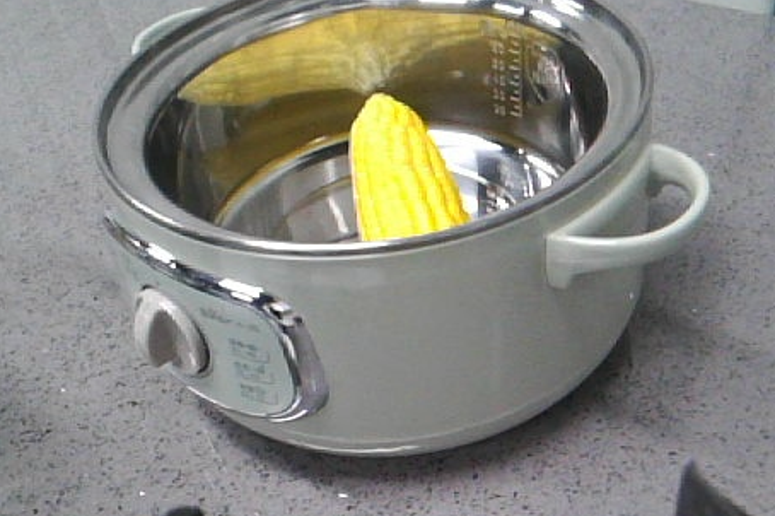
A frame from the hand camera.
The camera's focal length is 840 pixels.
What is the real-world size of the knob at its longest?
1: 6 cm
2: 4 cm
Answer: 2
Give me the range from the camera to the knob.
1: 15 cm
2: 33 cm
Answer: 2
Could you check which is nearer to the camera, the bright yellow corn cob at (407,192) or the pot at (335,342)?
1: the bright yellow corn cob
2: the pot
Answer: 2
